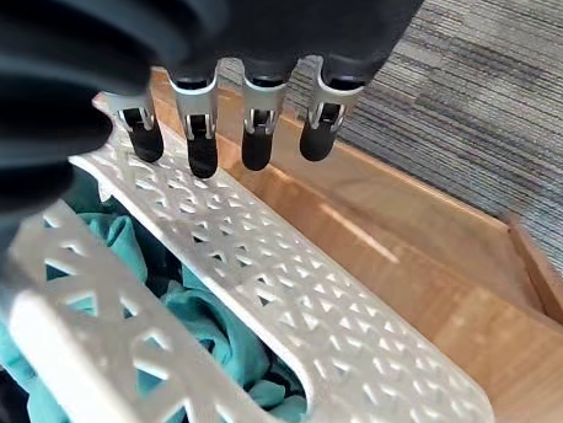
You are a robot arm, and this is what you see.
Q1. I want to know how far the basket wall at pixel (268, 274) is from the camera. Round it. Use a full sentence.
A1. From where the picture was taken, the basket wall at pixel (268, 274) is about 16 cm away.

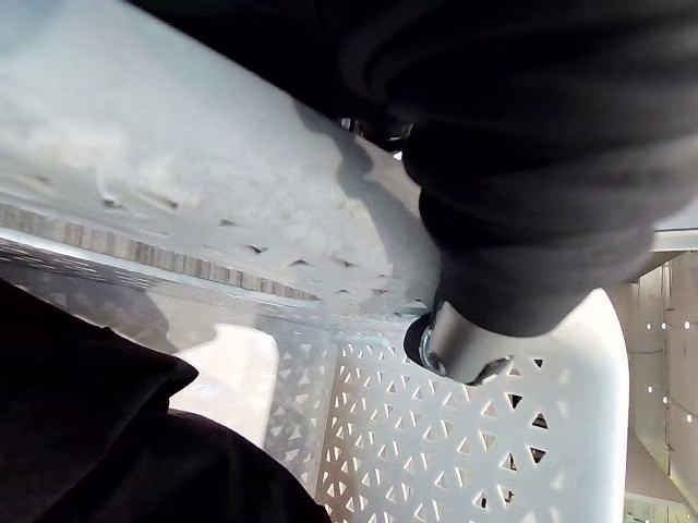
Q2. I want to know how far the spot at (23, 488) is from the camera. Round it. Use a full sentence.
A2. From where the picture was taken, the spot at (23, 488) is about 8 cm away.

